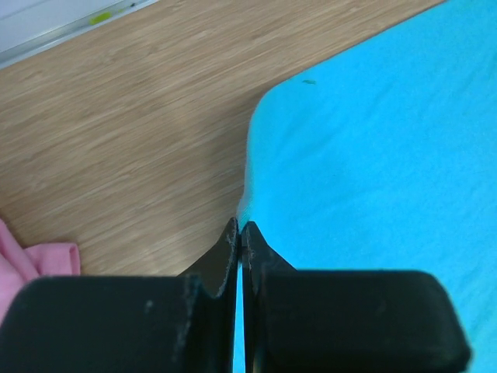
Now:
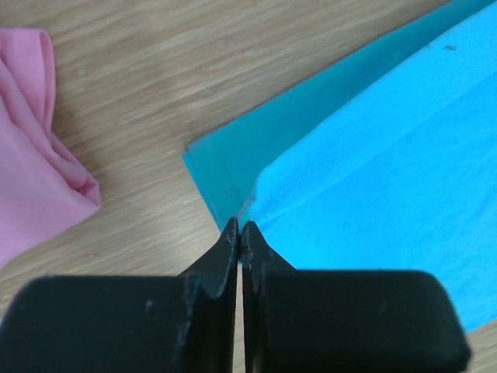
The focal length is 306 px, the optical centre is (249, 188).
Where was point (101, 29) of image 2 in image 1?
[118, 234]
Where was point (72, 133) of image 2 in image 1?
hidden
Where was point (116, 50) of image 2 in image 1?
[130, 248]
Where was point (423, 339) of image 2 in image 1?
on the gripper
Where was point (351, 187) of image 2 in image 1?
hidden
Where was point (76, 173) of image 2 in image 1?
hidden
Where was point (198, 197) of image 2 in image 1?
hidden
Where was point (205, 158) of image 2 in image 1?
hidden
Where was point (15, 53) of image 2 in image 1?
[50, 266]
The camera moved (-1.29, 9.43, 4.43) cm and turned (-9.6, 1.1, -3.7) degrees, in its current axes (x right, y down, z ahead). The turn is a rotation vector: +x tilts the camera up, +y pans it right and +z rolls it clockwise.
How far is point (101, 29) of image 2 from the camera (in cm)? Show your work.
Match in image 1: (118, 234)
Lens distortion: small
Without the rotation = (118, 234) rotated by (9.6, -1.1, 3.7) degrees = (111, 174)
Shift in y = 174 - 29 = 145 px
Pixels from centre = 174 - 188 = -14 px
Depth = (focal length × move down - pixels from centre × move ahead) / shift = (306 × 9.43 - (-14) × 4.43) / 145 = (2885.58 - (-62.02)) / 145 = 2947.6 / 145 = 20.3 cm
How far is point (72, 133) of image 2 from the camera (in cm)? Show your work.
Match in image 1: hidden, so can't triangulate
Estimated depth ≈ 21.6 cm
